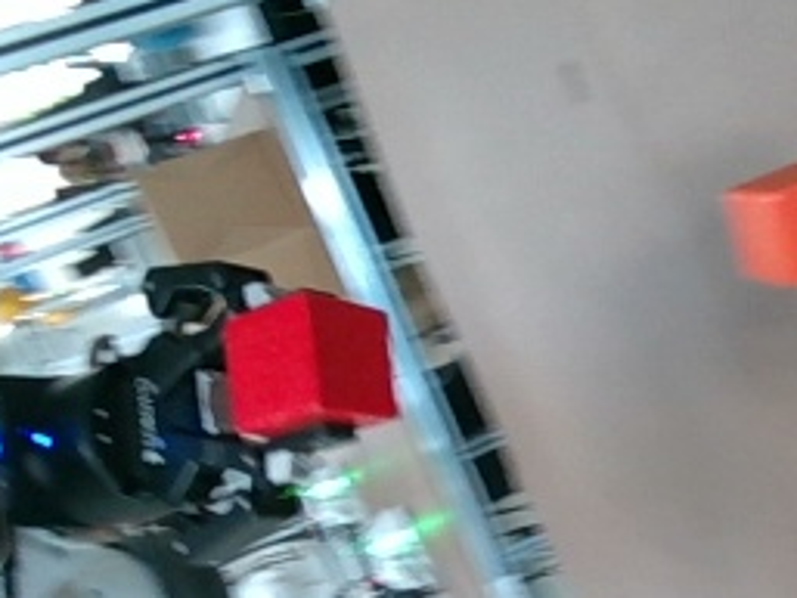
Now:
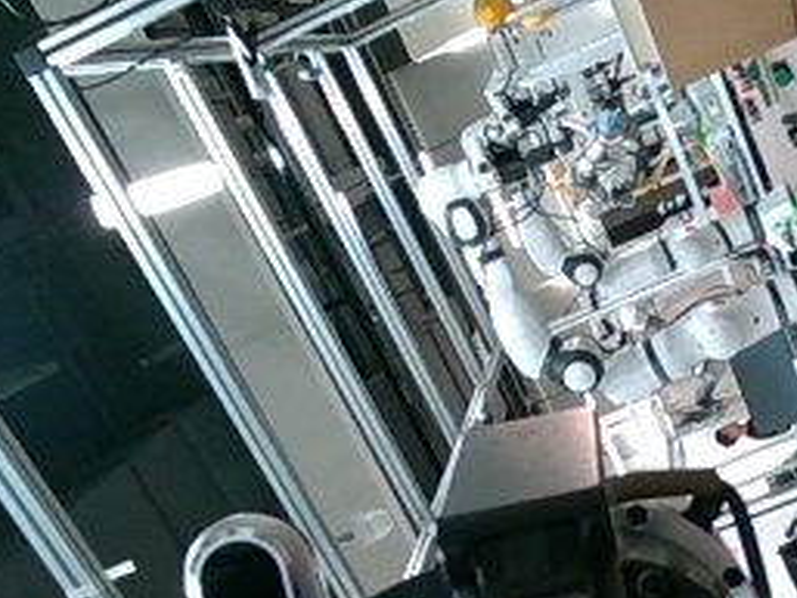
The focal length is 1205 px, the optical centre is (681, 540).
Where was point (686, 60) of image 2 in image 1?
hidden
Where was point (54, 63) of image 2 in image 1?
out of view
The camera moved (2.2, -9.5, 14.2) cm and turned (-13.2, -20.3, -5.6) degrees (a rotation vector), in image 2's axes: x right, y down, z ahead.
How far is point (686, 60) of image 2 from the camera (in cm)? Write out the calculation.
Match in image 1: hidden, so can't triangulate
Depth by eye ≈ 201.5 cm
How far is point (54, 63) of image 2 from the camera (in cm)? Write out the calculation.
Match in image 1: out of view, so can't triangulate
Depth by eye ≈ 198.4 cm
